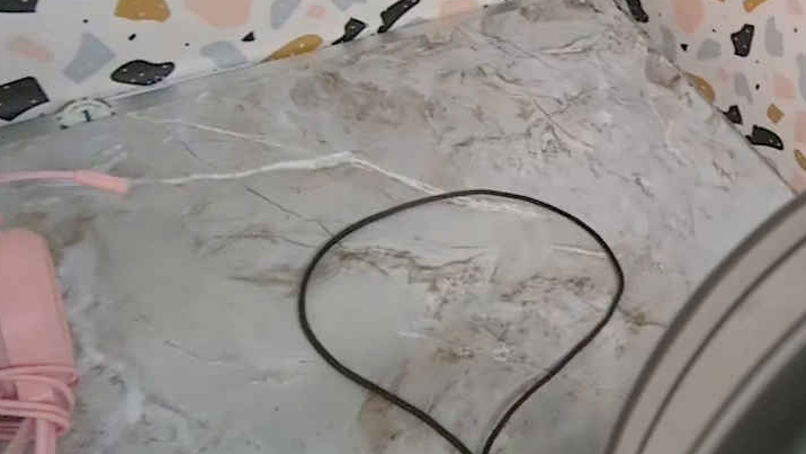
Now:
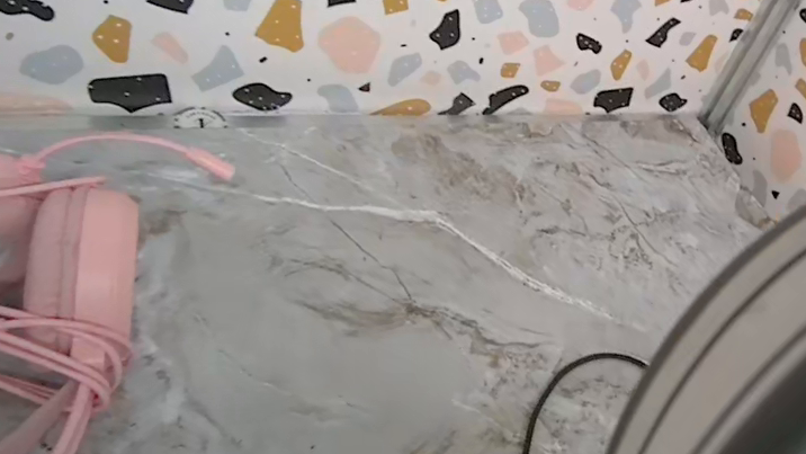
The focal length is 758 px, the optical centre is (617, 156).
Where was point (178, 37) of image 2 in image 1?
[34, 37]
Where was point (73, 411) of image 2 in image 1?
[39, 440]
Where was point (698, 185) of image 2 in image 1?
[606, 58]
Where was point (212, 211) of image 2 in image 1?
[122, 207]
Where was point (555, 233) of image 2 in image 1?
[471, 144]
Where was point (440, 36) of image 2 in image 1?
out of view
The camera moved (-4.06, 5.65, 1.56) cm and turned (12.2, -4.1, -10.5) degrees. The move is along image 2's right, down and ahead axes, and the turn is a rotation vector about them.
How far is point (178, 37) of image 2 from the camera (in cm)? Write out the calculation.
Same point in image 1: (34, 37)
Lens distortion: small
Corrected for the turn = (34, 37) rotated by (-12.2, 4.1, 10.5) degrees = (142, 108)
Parallax in y = 108 - 37 = 71 px
Pixels from centre = 108 - 156 = -48 px
Depth = (focal length * move down - pixels from centre * move ahead) / parallax = (758 * 5.65 - (-48) * 1.56) / 71 = (4282.7 - (-74.88)) / 71 = 4357.58 / 71 = 61.4 cm
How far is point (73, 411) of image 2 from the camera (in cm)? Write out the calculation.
Same point in image 1: (39, 440)
Lens distortion: small, but non-square pixels can throw off triangulation
Depth by eye ≈ 40.1 cm
